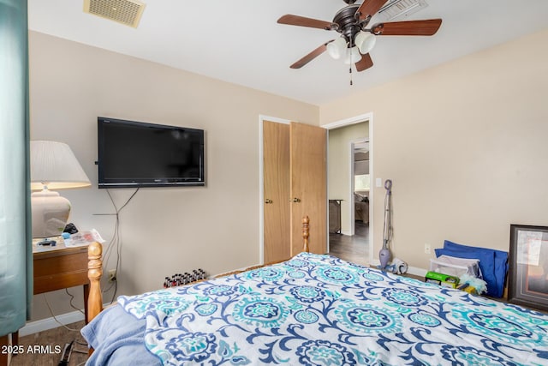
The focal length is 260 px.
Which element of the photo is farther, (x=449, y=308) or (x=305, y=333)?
(x=449, y=308)

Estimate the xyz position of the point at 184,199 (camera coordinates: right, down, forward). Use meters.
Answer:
(-1.01, 0.18, 2.96)

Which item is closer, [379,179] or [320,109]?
[379,179]

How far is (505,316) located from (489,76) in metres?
2.55

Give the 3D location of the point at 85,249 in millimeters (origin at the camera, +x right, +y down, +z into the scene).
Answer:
(-1259, 440, 1759)

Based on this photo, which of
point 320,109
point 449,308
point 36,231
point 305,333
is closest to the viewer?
point 305,333

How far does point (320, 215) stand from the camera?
411 centimetres

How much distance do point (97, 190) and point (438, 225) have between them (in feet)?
11.8

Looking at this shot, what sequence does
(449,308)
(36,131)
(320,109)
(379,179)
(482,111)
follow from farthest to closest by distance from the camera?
(320,109) > (379,179) > (482,111) > (36,131) > (449,308)

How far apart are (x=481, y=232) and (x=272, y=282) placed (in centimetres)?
246

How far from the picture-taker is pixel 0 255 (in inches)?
33.6

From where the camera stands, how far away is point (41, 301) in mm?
2184

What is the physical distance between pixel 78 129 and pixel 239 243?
6.92 feet

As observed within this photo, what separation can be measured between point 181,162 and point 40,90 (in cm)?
128

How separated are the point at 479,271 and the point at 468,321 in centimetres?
205

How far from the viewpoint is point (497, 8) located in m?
2.00

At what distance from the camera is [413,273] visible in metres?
3.20

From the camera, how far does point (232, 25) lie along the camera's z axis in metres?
2.16

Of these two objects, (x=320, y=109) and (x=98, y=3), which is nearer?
(x=98, y=3)

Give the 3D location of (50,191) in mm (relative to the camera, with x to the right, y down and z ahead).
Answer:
(-1707, 66, 2018)

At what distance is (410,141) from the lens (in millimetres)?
3264

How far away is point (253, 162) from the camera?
3.58 m

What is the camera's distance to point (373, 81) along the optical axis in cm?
342
